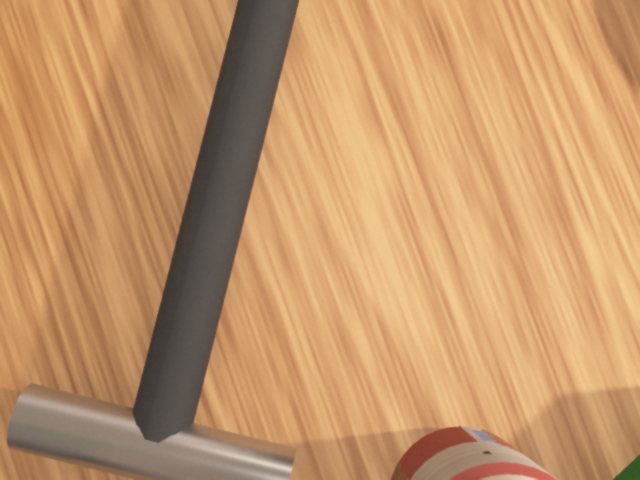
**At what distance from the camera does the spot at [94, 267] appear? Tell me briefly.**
34.3 cm or so.

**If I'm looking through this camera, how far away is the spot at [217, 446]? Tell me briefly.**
Around 31.4 cm.

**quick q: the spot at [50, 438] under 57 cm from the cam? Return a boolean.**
True

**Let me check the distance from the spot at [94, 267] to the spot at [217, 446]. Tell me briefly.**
~9.3 cm

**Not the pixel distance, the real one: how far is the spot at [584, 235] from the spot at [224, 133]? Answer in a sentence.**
That's roughly 15.7 cm.

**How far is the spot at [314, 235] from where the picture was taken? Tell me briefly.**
Close to 34.4 cm.

